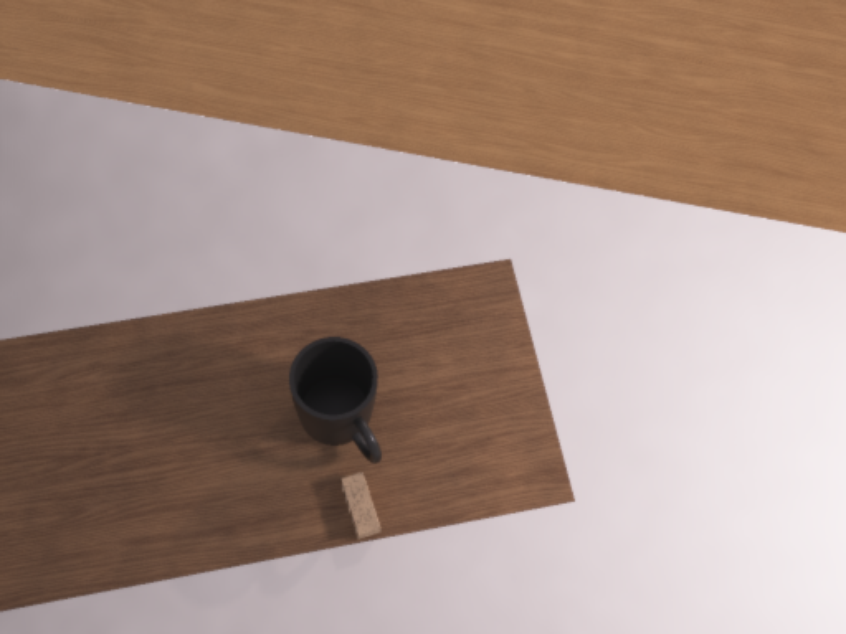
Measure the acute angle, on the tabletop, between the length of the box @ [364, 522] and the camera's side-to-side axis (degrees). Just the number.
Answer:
71
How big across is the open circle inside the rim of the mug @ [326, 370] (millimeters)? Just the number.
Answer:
73
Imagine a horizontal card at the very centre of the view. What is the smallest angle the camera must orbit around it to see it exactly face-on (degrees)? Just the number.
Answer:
24
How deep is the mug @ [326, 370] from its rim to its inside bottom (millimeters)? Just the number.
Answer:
86
